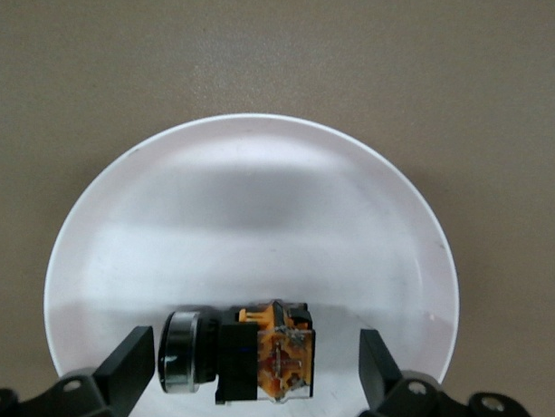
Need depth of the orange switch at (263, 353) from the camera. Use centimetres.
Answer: 15.1 centimetres.
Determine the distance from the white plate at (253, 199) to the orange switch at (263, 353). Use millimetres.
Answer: 68 millimetres.
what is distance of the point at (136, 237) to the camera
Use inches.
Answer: 6.4 inches.
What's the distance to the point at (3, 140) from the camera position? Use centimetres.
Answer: 15.9 centimetres.
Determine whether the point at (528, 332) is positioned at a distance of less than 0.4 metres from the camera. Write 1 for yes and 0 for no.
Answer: 1
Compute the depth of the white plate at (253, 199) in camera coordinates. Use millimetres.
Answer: 162 millimetres.
